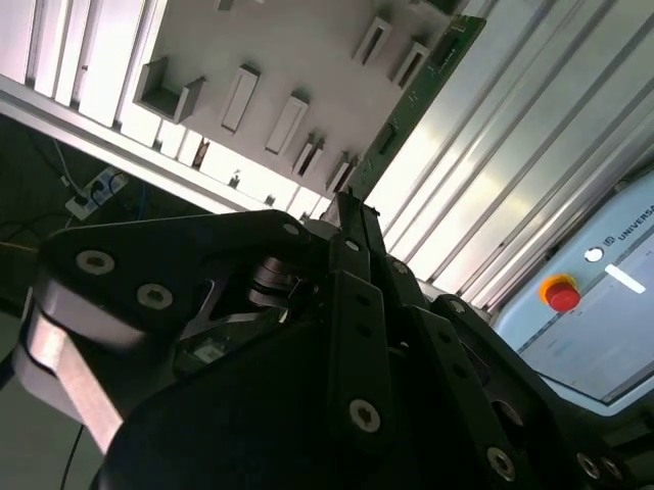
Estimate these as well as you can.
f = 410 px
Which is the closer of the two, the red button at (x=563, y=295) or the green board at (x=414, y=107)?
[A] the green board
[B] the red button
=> [A] the green board
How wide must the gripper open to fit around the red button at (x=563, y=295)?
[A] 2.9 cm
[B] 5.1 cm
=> [A] 2.9 cm
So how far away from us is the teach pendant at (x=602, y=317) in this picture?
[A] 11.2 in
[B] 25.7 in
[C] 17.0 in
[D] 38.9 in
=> [C] 17.0 in
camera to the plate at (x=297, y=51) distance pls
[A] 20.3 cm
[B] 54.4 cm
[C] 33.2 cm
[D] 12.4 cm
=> [C] 33.2 cm
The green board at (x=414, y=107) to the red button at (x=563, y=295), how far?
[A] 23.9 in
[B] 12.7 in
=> [B] 12.7 in
